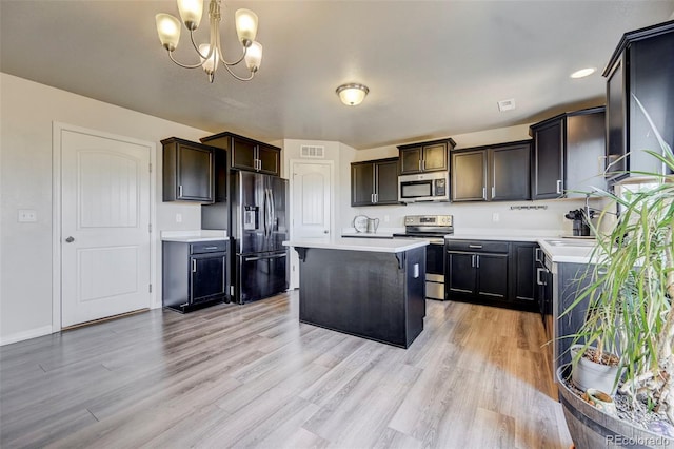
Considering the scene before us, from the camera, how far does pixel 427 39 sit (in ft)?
7.04

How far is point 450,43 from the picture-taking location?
7.22 feet

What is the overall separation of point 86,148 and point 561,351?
465 centimetres

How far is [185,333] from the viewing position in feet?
9.36

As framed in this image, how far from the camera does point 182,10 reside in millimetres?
1503

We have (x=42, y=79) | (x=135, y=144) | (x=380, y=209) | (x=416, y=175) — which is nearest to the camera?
(x=42, y=79)

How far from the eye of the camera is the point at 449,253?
13.2 feet

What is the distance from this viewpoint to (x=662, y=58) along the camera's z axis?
154 cm

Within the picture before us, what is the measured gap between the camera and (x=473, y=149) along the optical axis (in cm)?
406

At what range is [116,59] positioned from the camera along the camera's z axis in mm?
2422

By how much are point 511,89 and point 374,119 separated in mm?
1572

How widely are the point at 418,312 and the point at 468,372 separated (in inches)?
28.1

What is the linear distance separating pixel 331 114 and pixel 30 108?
9.96ft

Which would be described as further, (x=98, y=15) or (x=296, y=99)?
(x=296, y=99)

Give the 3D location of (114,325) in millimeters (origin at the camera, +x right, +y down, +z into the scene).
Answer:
(-2390, 1079, 3113)

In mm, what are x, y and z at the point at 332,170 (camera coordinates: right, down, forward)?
(-80, -919, 4914)

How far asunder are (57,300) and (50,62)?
2.24 meters

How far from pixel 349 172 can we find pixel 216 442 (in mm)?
4439

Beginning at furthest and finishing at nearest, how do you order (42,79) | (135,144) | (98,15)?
1. (135,144)
2. (42,79)
3. (98,15)

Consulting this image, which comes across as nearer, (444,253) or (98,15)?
(98,15)

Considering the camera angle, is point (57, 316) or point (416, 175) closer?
point (57, 316)

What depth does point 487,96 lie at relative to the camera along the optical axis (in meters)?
3.12

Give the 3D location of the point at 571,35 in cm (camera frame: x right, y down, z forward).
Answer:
(168, -136, 208)
